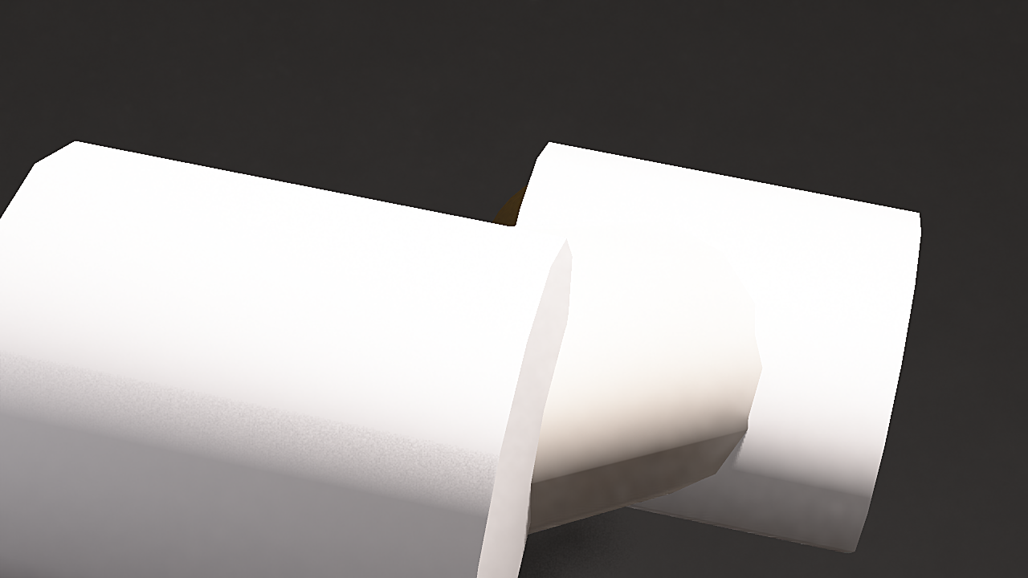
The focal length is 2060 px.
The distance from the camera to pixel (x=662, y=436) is 0.559 m.
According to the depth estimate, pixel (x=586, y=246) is 0.561 m from the camera.
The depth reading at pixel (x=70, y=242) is 0.445 m.
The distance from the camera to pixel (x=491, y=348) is 0.431 m.
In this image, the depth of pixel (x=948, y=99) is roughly 1.567 m.
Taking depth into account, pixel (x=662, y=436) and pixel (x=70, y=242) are 0.185 m apart.
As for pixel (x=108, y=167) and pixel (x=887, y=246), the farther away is pixel (x=887, y=246).
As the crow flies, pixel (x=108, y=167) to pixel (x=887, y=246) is 0.252 m.
